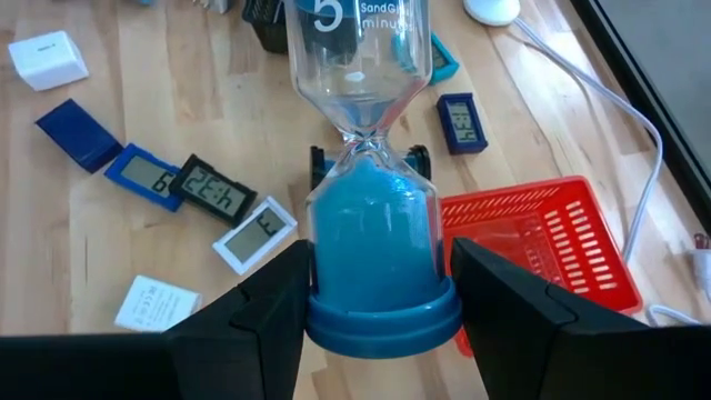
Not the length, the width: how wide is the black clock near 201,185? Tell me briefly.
Roughly 3.2 cm.

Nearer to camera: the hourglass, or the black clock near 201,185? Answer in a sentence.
The hourglass is the nearer one.

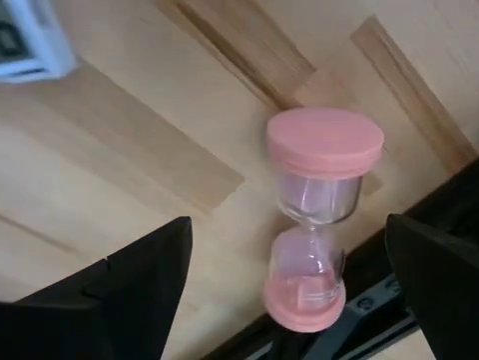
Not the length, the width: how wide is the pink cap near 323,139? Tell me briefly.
Roughly 4.1 cm.

